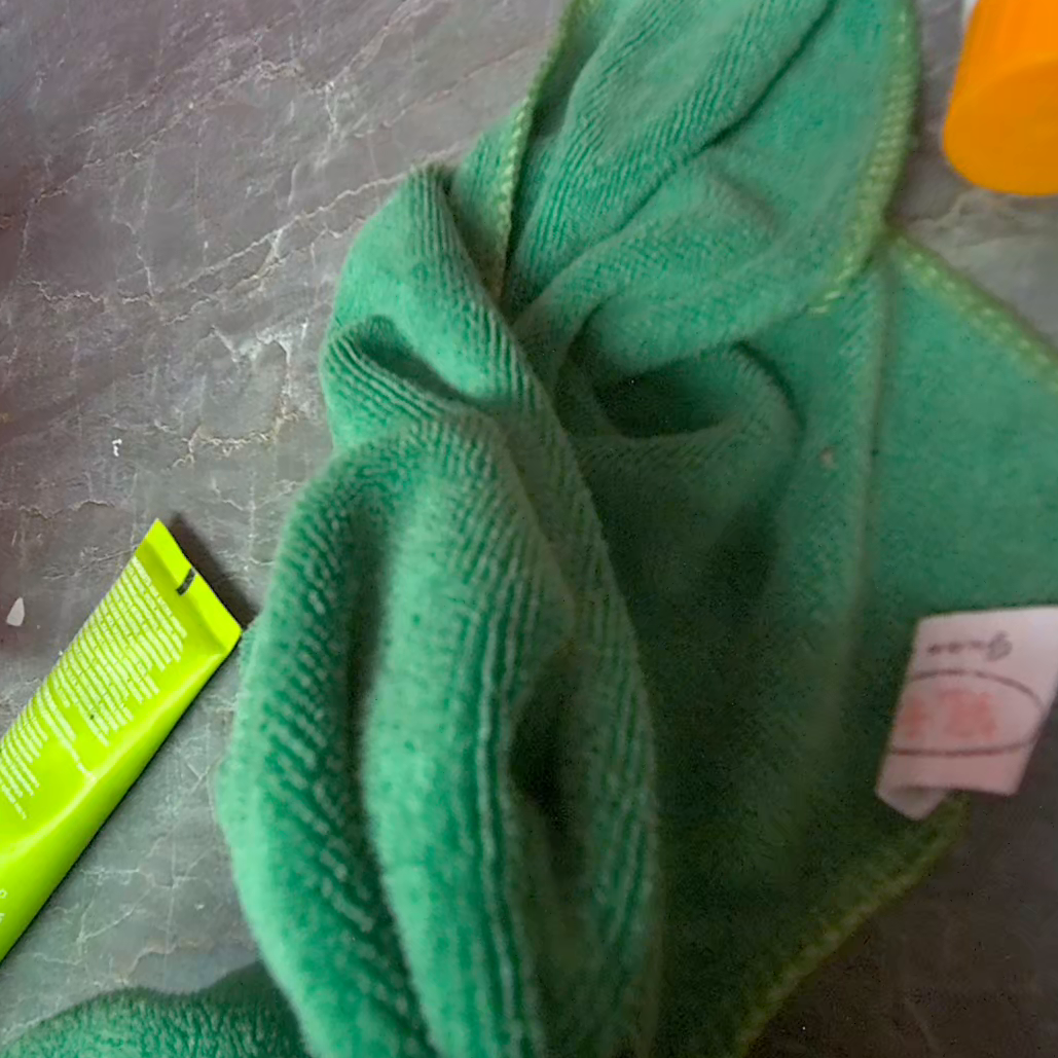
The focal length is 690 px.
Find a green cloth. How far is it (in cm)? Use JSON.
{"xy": [705, 438], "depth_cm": 11.5}
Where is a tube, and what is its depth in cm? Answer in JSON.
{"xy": [156, 640], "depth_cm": 17.7}
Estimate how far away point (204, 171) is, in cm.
22.2
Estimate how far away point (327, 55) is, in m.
0.206
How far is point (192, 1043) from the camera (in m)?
0.107
